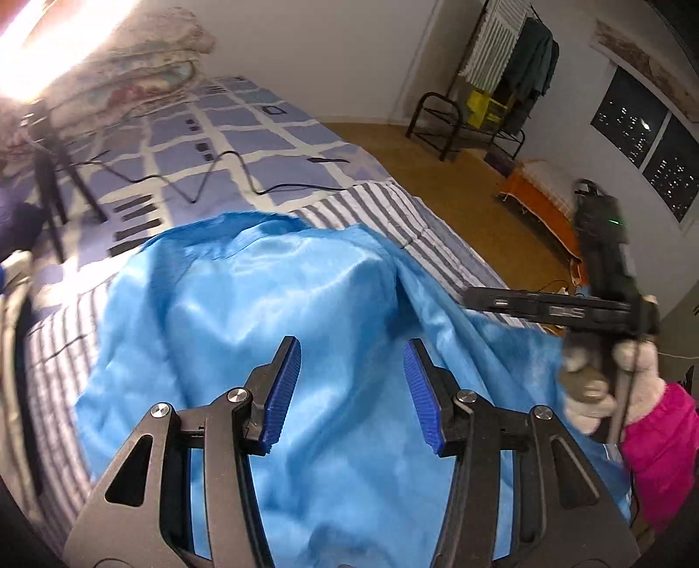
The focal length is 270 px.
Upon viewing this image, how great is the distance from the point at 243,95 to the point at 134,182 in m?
0.553

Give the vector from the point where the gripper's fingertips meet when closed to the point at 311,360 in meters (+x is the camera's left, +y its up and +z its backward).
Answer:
(0.027, -0.018, -0.037)

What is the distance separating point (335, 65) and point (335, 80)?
104 mm

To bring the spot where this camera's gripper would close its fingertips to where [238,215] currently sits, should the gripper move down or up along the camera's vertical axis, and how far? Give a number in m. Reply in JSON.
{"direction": "up", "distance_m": 0.095}

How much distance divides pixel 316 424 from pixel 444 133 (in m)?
2.260

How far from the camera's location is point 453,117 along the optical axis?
1.451 meters

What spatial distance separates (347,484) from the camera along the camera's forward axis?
0.469 feet

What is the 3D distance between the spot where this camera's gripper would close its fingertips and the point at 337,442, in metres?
0.078

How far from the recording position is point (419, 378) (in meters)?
0.096

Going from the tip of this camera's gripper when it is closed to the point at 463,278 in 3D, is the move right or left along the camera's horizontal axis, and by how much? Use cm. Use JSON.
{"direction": "right", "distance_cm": 14.2}

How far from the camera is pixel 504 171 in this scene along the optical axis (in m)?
1.410

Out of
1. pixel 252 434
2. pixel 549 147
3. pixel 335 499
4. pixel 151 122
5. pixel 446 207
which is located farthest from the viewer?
pixel 549 147

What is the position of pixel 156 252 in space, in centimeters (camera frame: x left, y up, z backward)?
(16.7, 2.2, -18.3)

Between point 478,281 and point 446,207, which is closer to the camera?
point 478,281

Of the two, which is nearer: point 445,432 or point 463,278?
point 445,432

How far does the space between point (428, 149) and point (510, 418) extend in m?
1.869

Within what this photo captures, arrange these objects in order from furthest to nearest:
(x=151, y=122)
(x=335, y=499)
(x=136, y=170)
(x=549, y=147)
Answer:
(x=549, y=147)
(x=151, y=122)
(x=136, y=170)
(x=335, y=499)

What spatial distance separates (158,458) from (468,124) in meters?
2.187

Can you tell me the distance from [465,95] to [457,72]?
1.268 feet

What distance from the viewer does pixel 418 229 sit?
35.5cm

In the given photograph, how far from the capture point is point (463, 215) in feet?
3.828

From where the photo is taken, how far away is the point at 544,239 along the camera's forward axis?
1.311m

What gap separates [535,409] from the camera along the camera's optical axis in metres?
0.064

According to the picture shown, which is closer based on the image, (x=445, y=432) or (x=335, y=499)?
(x=445, y=432)

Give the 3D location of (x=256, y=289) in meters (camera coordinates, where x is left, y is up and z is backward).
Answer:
(0.072, -0.008, -0.190)

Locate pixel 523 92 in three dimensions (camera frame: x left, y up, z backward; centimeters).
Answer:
(-128.3, 140.8, -135.6)

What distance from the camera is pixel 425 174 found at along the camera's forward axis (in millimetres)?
1347
